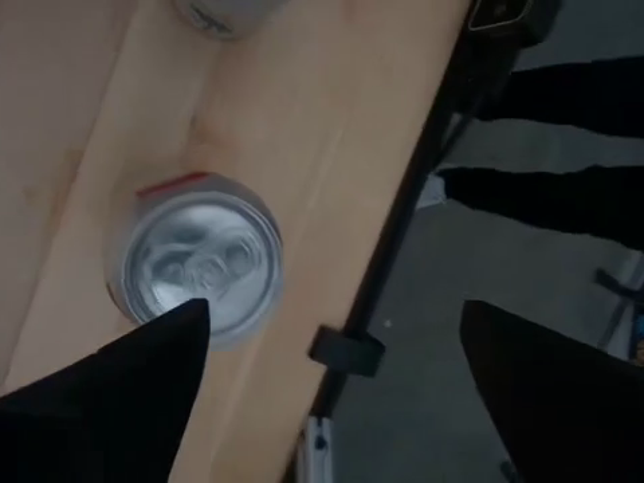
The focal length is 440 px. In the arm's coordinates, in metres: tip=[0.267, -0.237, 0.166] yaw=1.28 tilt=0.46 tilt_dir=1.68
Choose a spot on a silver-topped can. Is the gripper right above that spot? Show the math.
Silver-topped can: pixel (197, 263)
Where the gripper would land: (270, 277)
Gap right in the picture: about -0.025 m
Gap up in the picture: about 0.008 m
Picture right, in the arm's axes = (cos(yaw), sin(yaw)) = (cos(1.28), sin(1.28)) = (0.287, 0.958)
Picture up, in the arm's axes = (-sin(yaw), cos(yaw)) = (-0.958, 0.287)
Move = gap right * picture right + gap up * picture up = -0.025 * (0.287, 0.958) + 0.008 * (-0.958, 0.287) = (-0.015, -0.022) m
Target = tip + move = (0.267, -0.237) + (-0.015, -0.022) = (0.252, -0.259) m
Distance to move = sqrt((-0.015)^2 + (-0.022)^2) = 0.027 m
Lined up (within 0.02 m)? 0.027 >= 0.02, so no
